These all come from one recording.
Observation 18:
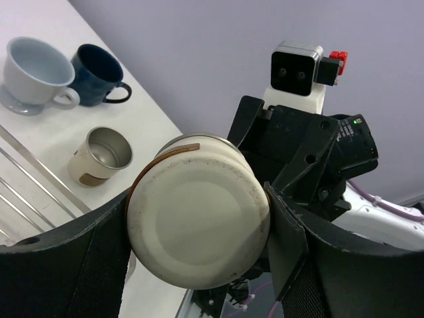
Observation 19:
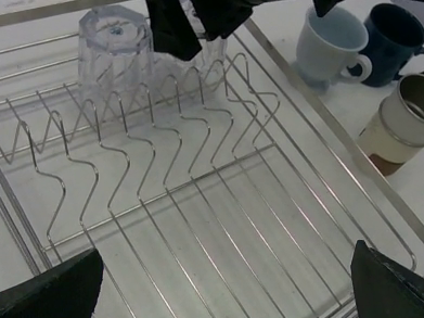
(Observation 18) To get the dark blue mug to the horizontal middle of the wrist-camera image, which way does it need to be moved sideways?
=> right
